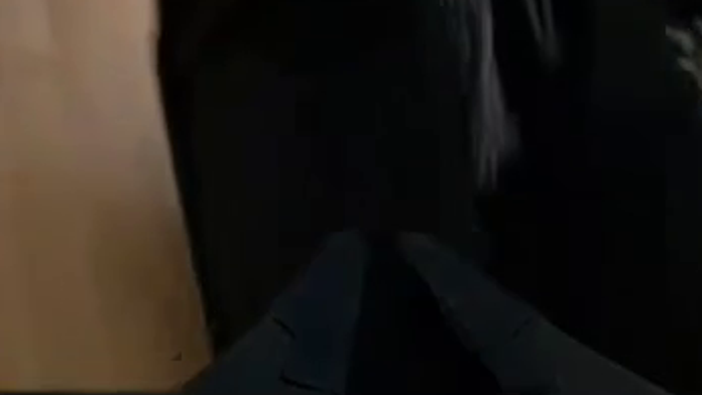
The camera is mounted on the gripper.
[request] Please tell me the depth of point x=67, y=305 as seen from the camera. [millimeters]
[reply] It's 370 millimeters away.
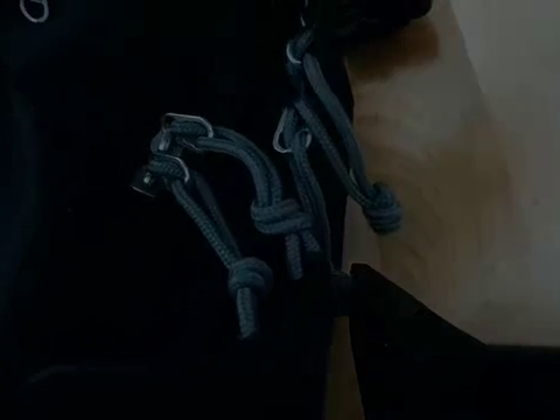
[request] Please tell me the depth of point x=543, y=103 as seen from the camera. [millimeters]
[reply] It's 117 millimeters away.
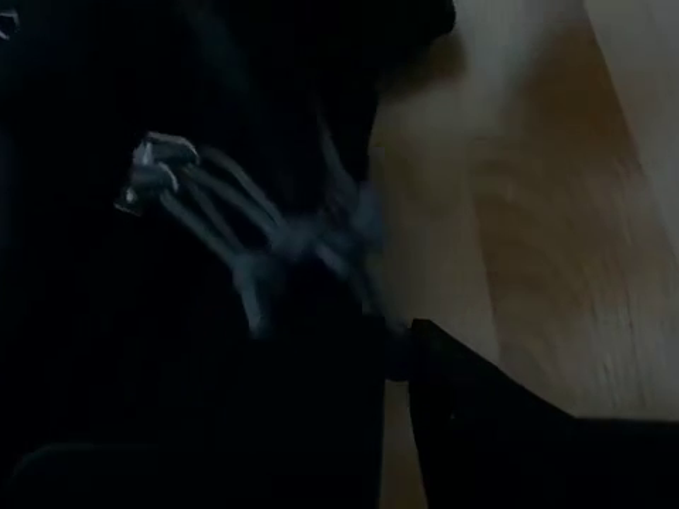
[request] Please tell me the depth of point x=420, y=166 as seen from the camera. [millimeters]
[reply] It's 148 millimeters away.
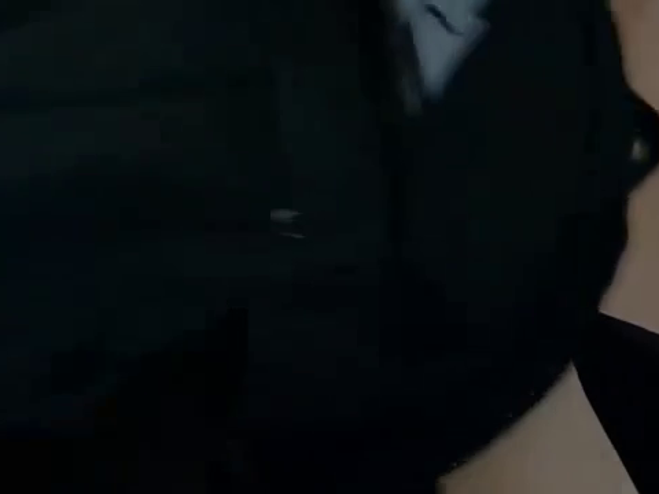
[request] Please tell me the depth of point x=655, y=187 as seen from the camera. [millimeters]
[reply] It's 266 millimeters away.
